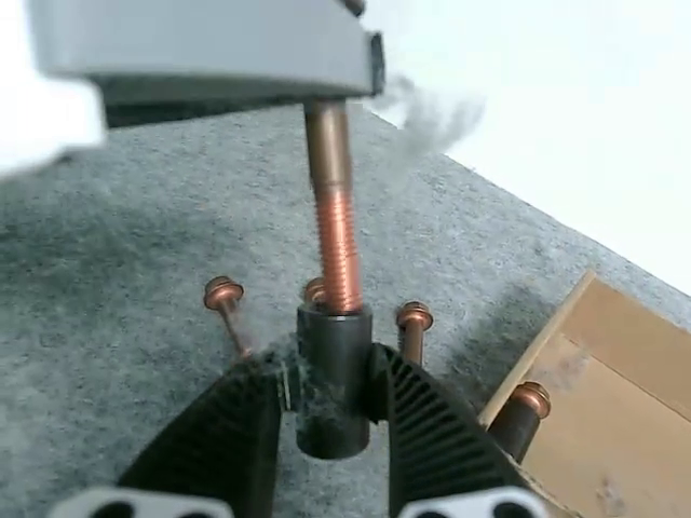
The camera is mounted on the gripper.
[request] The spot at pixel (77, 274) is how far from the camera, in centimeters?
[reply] Around 24.5cm.
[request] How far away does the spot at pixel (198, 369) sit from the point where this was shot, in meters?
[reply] Close to 0.224m.
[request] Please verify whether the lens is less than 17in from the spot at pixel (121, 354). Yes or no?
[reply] yes
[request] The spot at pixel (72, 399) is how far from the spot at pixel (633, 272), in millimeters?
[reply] ~435mm
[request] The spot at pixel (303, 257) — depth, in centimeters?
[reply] It's roughly 31.4cm from the lens.
